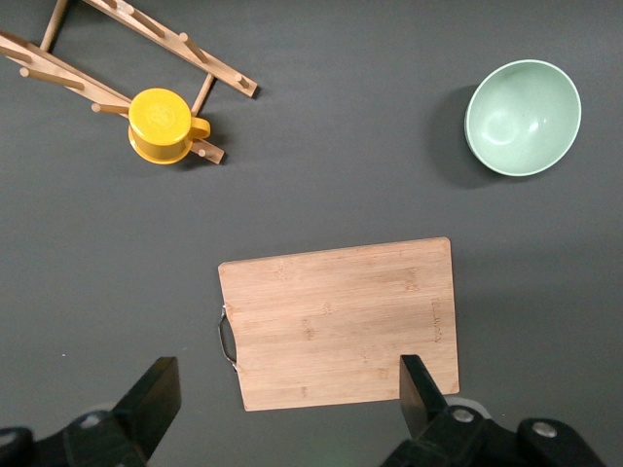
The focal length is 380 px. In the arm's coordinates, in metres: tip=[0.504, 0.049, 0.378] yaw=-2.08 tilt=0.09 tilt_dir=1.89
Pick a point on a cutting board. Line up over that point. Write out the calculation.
Cutting board: pixel (325, 321)
Where the gripper would land: (324, 239)
Offset right in the picture ≈ 0.001 m
Offset up in the picture ≈ -0.119 m
Picture right, in the arm's axes = (cos(yaw), sin(yaw)) = (cos(-2.08), sin(-2.08)) = (-0.487, -0.873)
Picture up, in the arm's axes = (-sin(yaw), cos(yaw)) = (0.873, -0.487)
Move = offset right · picture right + offset up · picture up = 0.001 · (-0.487, -0.873) + (-0.119) · (0.873, -0.487) = (-0.104, 0.057) m
Goal = tip + move = (0.504, 0.049) + (-0.104, 0.057) = (0.400, 0.106) m
Length of the move = √((-0.104)² + 0.057²) = 0.119 m
Already lined up (within 0.02 m)? 0.119 ≥ 0.02, so no
